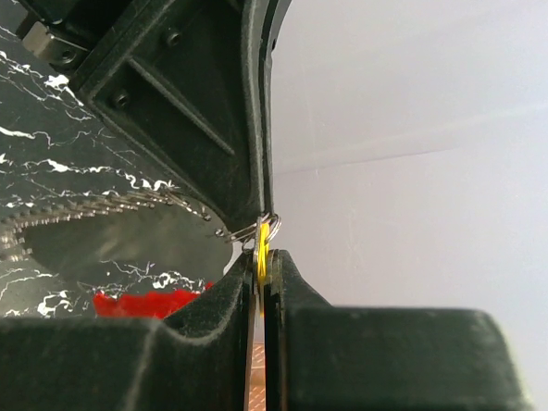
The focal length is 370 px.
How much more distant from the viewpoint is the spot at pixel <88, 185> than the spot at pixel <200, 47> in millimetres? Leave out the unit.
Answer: 411
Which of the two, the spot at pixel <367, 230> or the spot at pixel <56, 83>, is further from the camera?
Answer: spot at pixel <367, 230>
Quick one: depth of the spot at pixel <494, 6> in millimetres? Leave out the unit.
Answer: 623
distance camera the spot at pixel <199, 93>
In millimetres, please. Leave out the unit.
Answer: 139
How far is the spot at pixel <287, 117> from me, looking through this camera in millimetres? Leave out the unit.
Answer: 791
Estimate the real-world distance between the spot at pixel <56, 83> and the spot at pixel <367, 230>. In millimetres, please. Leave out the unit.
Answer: 571
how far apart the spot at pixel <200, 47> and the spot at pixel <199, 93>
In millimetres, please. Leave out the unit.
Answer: 16
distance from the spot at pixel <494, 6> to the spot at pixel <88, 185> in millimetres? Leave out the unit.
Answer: 736
